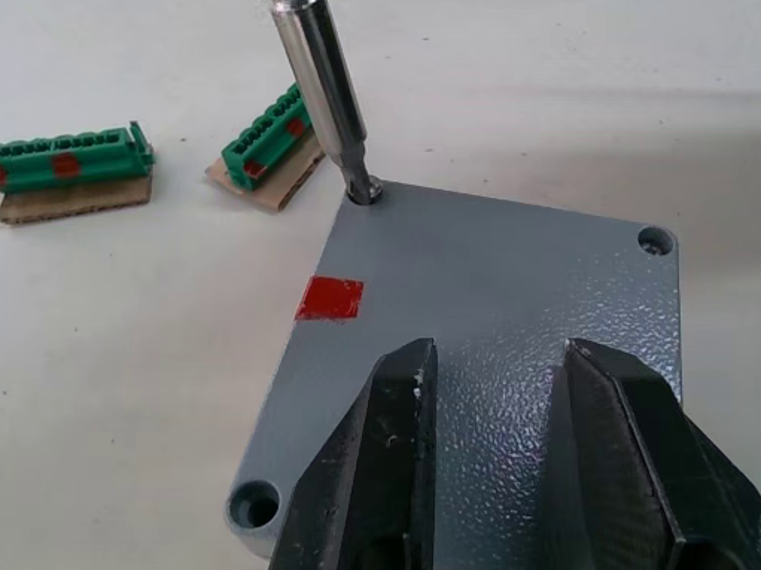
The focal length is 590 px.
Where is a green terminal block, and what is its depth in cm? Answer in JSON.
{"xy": [268, 140], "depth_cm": 18.5}
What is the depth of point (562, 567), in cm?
8.8
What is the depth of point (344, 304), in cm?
11.7
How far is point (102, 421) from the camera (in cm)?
14.6
